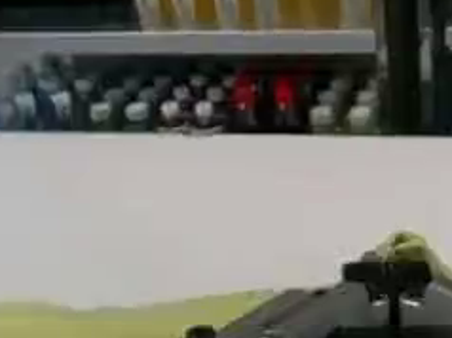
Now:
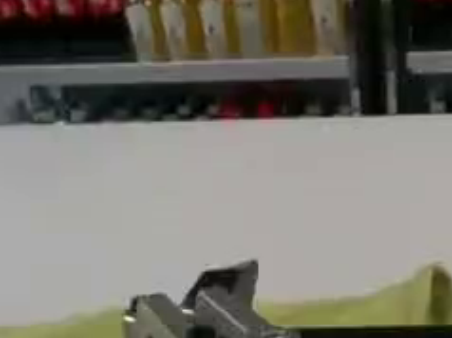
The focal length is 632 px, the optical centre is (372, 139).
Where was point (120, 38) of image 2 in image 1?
[122, 4]
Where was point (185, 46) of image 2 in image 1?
[193, 14]
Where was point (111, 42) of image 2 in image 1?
[112, 9]
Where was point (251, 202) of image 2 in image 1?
[224, 278]
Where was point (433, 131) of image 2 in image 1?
out of view
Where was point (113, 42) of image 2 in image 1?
[114, 9]
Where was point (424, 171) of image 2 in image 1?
out of view
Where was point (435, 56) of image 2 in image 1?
out of view
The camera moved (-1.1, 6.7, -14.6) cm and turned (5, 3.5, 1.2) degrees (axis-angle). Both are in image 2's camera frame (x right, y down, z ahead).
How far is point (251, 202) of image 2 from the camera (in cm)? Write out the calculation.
Match in image 1: (224, 278)
Lens distortion: small
Corrected for the turn = (224, 278) rotated by (-5, -3.5, -1.2) degrees = (182, 344)
Disparity in y = 344 - 202 = 142 px
Pixels from centre = 344 - 139 = 205 px
Depth = (focal length * move down - pixels from centre * move ahead) / disparity = (632 * 6.7 - 205 * (-14.6)) / 142 = (4234.4 - (-2993)) / 142 = 7227.4 / 142 = 50.9 cm
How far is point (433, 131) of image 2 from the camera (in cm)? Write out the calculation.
Match in image 1: out of view, so can't triangulate
Depth ~ 62.0 cm
